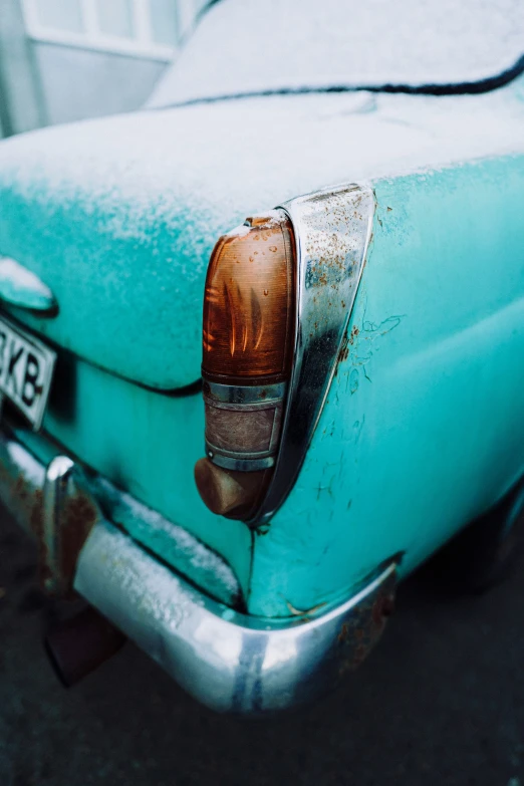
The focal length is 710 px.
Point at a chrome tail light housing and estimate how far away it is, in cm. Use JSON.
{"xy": [276, 344], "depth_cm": 70.3}
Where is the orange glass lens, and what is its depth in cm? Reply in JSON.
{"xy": [251, 303], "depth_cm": 68.7}
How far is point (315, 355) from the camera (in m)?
0.712
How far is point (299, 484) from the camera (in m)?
0.785
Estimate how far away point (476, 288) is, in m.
0.857
